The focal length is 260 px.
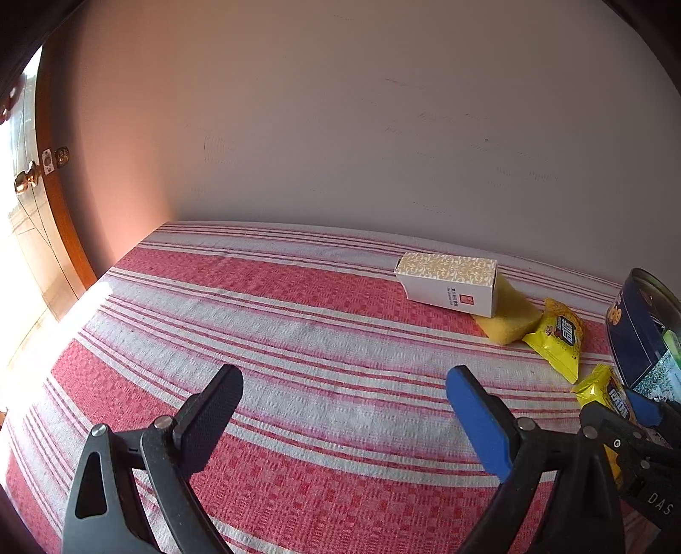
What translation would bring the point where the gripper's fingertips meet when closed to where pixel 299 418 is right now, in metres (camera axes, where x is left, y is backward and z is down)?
(0.025, -0.014, 0.041)

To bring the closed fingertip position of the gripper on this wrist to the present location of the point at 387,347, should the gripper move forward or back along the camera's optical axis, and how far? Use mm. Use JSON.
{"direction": "forward", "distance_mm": 58}

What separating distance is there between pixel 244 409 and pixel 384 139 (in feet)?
0.929

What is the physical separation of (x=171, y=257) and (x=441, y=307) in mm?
323

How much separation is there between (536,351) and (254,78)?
407mm

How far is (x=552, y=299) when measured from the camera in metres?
0.212

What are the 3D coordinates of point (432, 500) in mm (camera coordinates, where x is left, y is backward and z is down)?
(-48, -102, 112)

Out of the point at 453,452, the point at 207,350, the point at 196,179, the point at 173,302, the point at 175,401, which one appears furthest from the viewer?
the point at 196,179

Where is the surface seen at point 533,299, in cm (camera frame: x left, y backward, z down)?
(-20.4, -22.8, 0.8)

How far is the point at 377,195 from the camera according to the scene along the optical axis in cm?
29.9

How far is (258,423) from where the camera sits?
140 millimetres

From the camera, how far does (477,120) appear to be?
0.677 ft

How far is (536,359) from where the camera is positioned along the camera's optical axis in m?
0.170

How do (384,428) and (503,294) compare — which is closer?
(384,428)

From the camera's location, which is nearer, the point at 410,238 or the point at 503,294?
the point at 503,294

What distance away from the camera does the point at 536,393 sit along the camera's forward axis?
0.145 meters

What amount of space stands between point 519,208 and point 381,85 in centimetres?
21.3

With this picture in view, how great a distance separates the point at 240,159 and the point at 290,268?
0.575ft

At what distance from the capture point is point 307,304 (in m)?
0.223

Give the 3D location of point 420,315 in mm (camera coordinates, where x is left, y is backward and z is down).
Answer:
(-65, -213, 19)

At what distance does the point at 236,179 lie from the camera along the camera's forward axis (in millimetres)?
320

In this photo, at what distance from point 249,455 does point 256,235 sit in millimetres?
267

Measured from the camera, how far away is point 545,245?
27.3 centimetres

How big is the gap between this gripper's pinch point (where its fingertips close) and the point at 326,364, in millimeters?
49

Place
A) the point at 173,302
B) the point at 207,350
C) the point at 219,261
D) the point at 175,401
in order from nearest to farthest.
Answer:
the point at 175,401 → the point at 207,350 → the point at 173,302 → the point at 219,261

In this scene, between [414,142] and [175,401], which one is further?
[414,142]

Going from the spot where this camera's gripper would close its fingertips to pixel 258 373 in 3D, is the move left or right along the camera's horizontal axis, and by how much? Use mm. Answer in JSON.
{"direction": "left", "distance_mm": 57}
